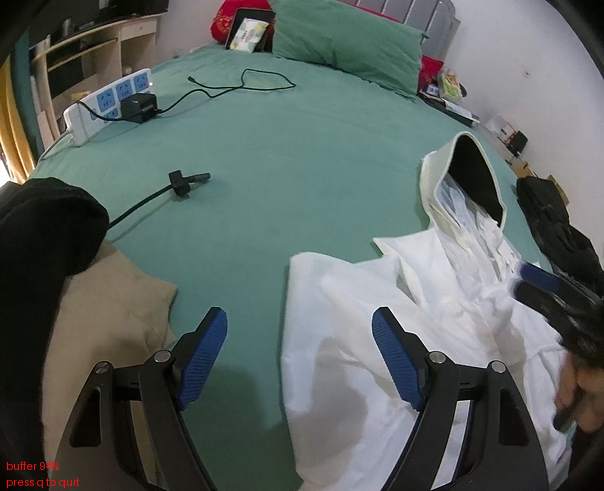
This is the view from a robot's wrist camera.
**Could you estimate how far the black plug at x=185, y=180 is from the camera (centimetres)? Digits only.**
19.3

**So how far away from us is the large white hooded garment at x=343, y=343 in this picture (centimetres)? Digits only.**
14.9

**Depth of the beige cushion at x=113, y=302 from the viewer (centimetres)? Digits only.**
9.7

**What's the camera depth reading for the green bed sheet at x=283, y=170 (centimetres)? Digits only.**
25.7

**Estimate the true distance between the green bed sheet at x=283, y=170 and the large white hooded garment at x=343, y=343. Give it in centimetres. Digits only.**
19.4

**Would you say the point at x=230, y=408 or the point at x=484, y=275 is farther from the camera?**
point at x=484, y=275

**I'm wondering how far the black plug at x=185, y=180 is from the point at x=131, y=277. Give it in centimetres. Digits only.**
11.1

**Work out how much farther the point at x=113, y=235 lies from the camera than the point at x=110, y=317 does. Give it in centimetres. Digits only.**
7.2

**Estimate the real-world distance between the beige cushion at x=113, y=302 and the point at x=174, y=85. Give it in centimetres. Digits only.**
51.8

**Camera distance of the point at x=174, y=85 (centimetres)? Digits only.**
37.6

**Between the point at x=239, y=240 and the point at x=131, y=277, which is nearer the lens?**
point at x=131, y=277

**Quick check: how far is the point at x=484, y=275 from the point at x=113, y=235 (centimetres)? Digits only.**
40.9

